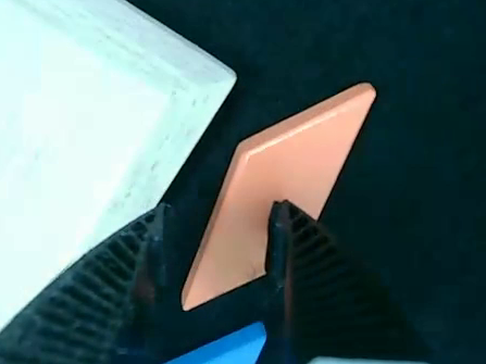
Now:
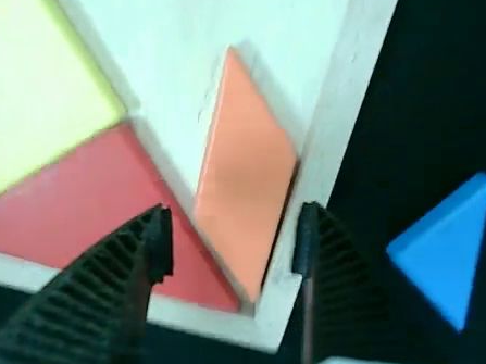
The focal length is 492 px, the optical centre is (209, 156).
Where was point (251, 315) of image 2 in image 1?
out of view
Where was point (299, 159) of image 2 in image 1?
hidden
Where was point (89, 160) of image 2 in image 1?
out of view
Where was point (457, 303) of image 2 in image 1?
out of view
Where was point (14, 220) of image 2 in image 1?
out of view
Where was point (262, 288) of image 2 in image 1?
out of view
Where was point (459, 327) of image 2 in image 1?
out of view
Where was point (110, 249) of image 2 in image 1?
on the gripper
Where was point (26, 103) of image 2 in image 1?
out of view
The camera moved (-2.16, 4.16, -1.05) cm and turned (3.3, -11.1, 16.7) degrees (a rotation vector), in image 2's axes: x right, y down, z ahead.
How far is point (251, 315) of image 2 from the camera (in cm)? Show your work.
In image 1: out of view, so can't triangulate
Depth by eye: about 16.0 cm
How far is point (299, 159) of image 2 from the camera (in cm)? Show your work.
In image 1: hidden, so can't triangulate
Depth by eye: about 14.8 cm
